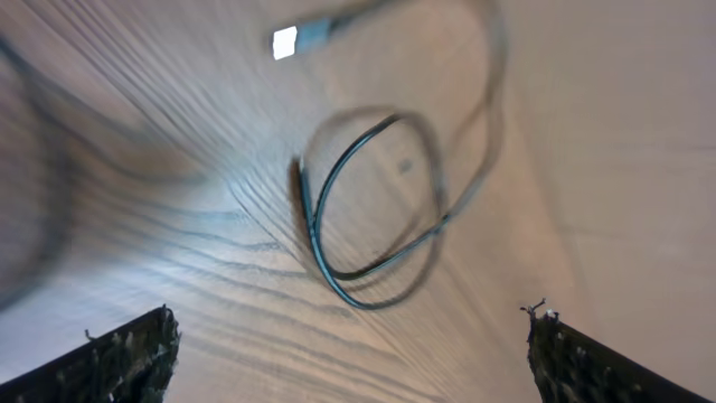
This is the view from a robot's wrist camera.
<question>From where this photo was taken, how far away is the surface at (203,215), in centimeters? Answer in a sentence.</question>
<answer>The camera sees the surface at (203,215) at a depth of 19.5 cm.</answer>
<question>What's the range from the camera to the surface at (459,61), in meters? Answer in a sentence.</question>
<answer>The surface at (459,61) is at a depth of 0.289 m.</answer>
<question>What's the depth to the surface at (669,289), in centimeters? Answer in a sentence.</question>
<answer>From where the picture was taken, the surface at (669,289) is about 42.5 cm away.</answer>
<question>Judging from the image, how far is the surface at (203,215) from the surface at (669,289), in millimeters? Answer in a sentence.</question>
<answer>The 3D distance between the surface at (203,215) and the surface at (669,289) comes to 515 mm.</answer>
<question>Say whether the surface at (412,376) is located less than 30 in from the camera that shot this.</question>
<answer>yes</answer>
